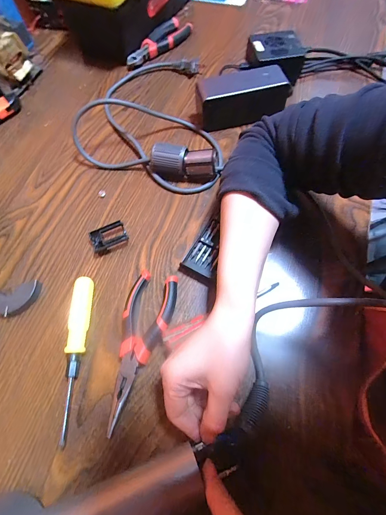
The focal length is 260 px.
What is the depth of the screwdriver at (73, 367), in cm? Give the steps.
Edges: (85, 276), (61, 449)
Physical size across the view: about 18.0 cm
Size in the image = sqrt((85 - 61)^2 + (449 - 276)^2) = 175 px
Distance = focal length * physical size / size in the image = 260 * 18.0 / 175 = 26.7 cm
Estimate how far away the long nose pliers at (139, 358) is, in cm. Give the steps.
Edges: (169, 275), (108, 438)
Physical size across the view: about 18.1 cm
Size in the image = sqrt((169 - 108)^2 + (438 - 275)^2) = 174 px
Distance = focal length * physical size / size in the image = 260 * 18.1 / 174 = 27.0 cm
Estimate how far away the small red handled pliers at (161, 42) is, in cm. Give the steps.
Edges: (126, 65), (190, 23)
Physical size across the view: about 14.5 cm
Size in the image = sqrt((190 - 126)^2 + (65 - 23)^2) = 77 px
Distance = focal length * physical size / size in the image = 260 * 14.5 / 77 = 49.0 cm
